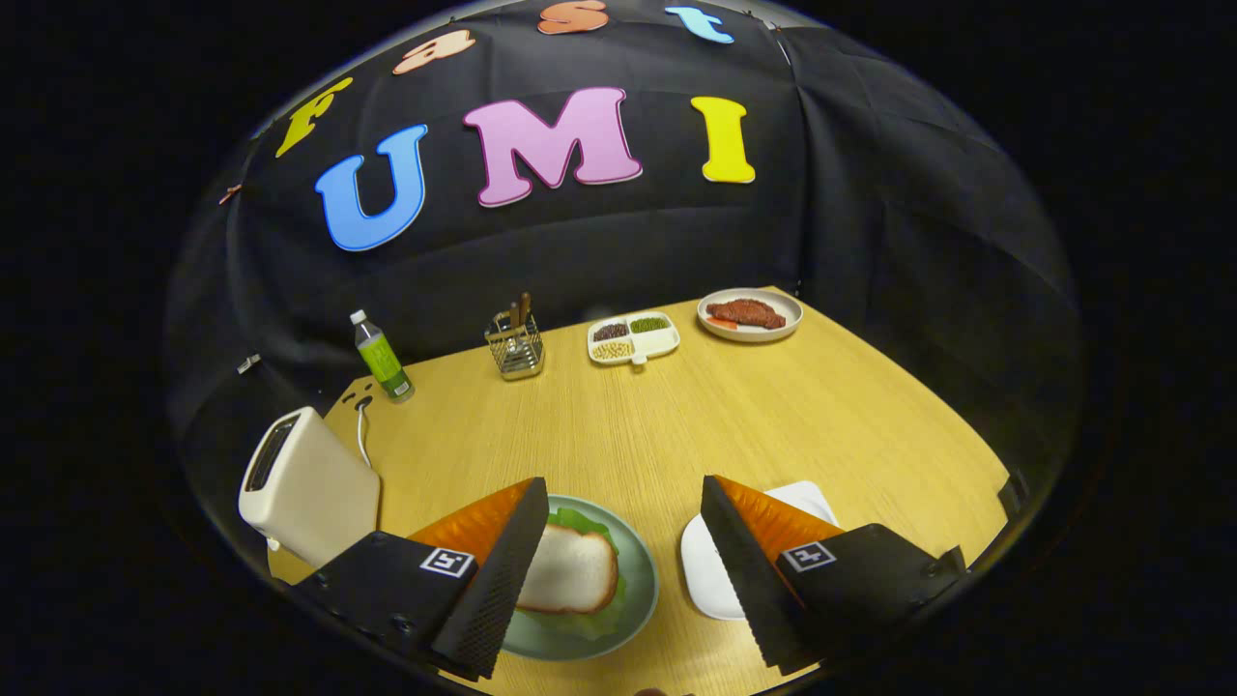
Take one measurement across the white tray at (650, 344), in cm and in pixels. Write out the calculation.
Actual size ≈ 15.7 cm
Opposite edges: (586, 348), (676, 331)
Size in pixels = √((676 - 586)² + (348 - 331)²) = 92 px
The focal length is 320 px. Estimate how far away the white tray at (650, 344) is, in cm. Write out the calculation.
Distance from the camera = focal length · actual size / size in pixels = 320 · 15.7 / 92 = 54.6 cm
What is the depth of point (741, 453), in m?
0.307
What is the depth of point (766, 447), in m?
0.306
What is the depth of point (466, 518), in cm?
9.6
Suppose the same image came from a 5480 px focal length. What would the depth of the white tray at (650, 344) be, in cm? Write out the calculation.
Distance from the camera = focal length · actual size / size in pixels = 5480 · 15.7 / 92 = 935.2 cm
